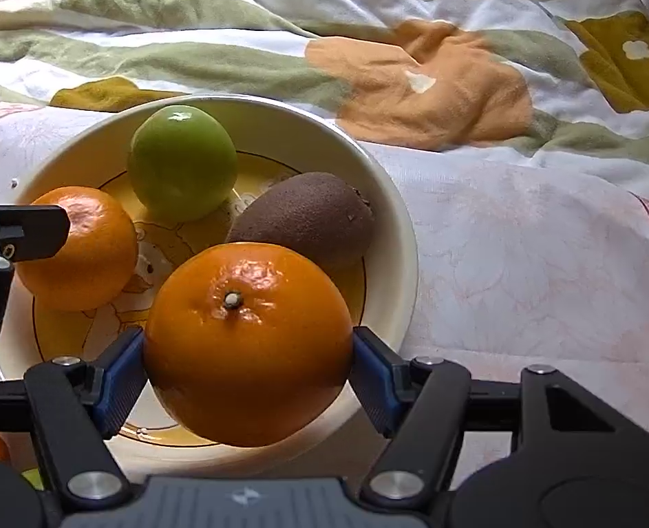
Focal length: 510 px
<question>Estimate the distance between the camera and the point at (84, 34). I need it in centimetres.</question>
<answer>~66.2 centimeters</answer>
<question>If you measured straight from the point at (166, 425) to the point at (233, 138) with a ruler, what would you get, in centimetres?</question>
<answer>~15.6 centimeters</answer>
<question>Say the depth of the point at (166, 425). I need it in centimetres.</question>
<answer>~20.0 centimeters</answer>
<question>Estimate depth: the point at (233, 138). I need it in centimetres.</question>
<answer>~27.2 centimeters</answer>
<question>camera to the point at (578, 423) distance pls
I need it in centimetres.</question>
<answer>~8.2 centimeters</answer>
